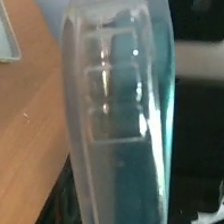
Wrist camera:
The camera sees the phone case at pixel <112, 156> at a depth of 6 cm.
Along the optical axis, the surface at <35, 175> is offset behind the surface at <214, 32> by 33 cm.
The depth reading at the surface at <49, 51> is 72 cm.
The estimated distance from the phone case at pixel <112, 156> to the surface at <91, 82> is 1 cm.
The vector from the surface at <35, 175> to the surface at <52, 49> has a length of 27 cm.
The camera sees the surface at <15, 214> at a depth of 46 cm.
